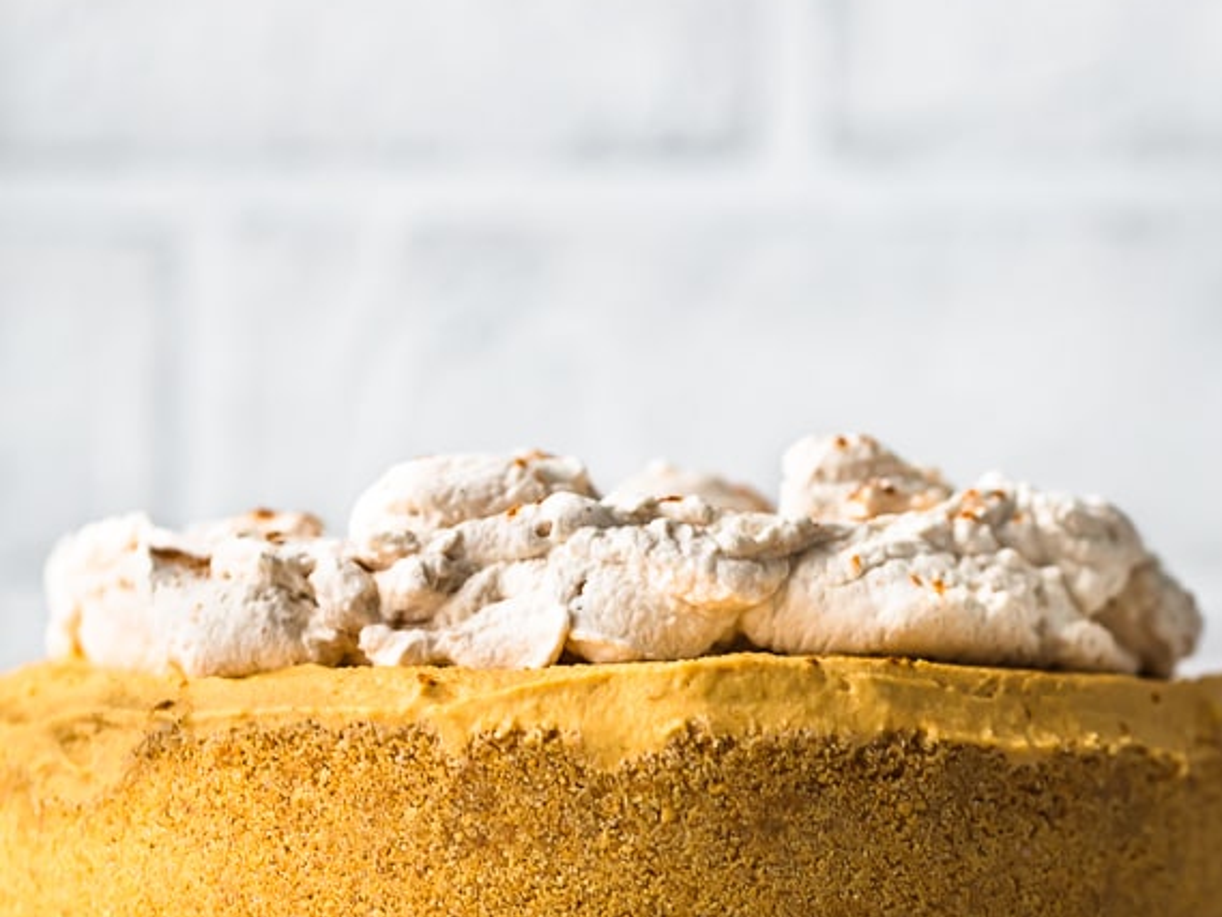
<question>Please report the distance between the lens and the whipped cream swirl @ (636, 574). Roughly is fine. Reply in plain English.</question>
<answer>From the lens, the whipped cream swirl @ (636, 574) is about 0.7 m away.</answer>
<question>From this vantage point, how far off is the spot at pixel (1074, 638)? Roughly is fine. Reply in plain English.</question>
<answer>The spot at pixel (1074, 638) appears at a camera distance of 0.7 m.</answer>
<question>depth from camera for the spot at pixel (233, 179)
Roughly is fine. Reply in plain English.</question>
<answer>The picture puts the spot at pixel (233, 179) at a depth of 1.2 m.</answer>
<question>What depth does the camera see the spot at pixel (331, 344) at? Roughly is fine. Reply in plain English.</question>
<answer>The spot at pixel (331, 344) lies at roughly 1.2 m from the camera.</answer>
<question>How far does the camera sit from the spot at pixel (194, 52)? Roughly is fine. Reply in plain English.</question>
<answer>In this image, the depth of the spot at pixel (194, 52) is roughly 1.2 m.</answer>
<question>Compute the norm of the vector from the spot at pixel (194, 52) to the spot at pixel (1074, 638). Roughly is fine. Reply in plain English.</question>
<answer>A straight line from the spot at pixel (194, 52) to the spot at pixel (1074, 638) would be 0.6 m long.</answer>
